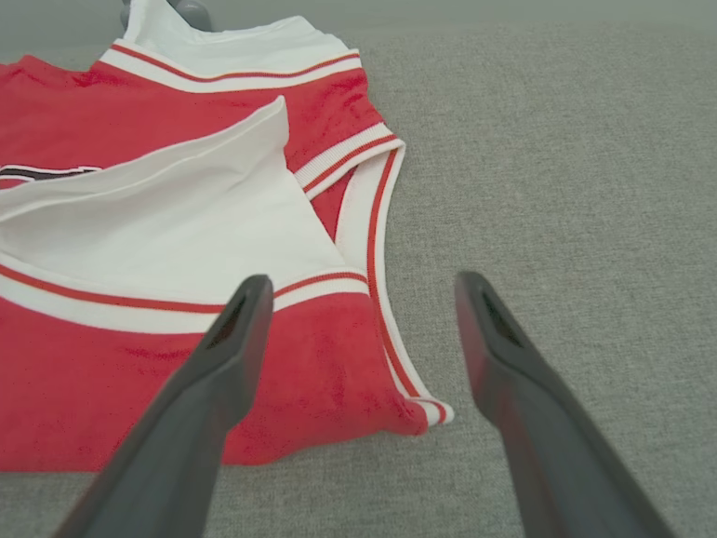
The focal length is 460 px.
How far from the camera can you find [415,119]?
258 mm

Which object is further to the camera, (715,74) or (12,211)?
(715,74)

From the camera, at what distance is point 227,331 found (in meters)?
0.089

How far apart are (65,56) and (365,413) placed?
1.019ft

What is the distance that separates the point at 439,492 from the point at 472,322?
98 millimetres

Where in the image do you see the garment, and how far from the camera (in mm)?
[29,381], 168 mm

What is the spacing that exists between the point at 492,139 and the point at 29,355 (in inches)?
9.49

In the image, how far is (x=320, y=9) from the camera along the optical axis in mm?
558

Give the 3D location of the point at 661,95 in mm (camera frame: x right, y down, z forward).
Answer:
(188, -108, 282)

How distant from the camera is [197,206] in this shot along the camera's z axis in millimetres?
203

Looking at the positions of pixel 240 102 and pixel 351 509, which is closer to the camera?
pixel 351 509

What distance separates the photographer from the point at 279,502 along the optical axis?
0.160 m

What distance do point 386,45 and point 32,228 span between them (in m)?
0.238

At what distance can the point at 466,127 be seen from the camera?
25.6cm

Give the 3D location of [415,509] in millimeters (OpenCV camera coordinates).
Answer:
(19, 83, 162)

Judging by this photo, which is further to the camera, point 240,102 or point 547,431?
point 240,102

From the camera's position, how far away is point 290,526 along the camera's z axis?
0.157m

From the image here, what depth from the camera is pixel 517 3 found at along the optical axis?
1.847 ft
